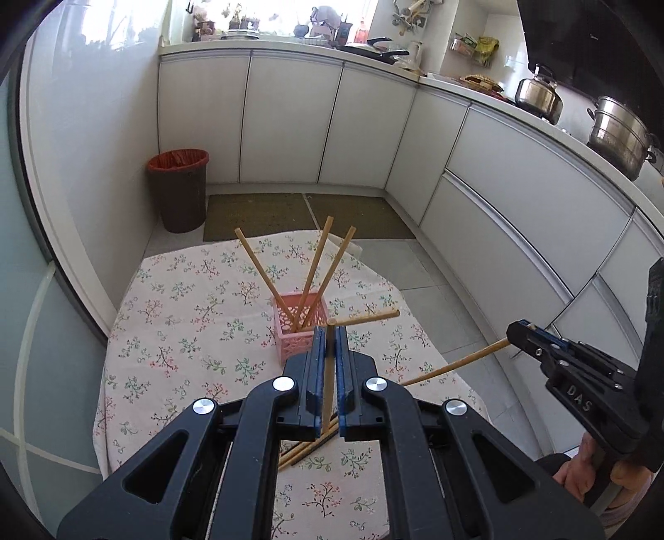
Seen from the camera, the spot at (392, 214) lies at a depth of 54.3 in.
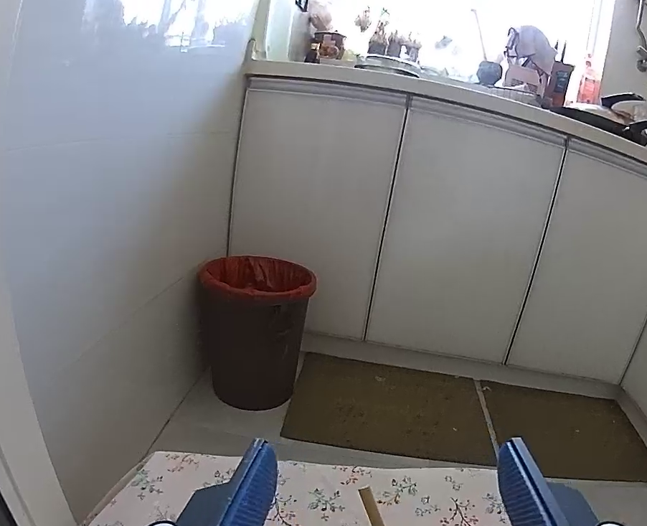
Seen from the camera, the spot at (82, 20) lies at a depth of 16.7 in.
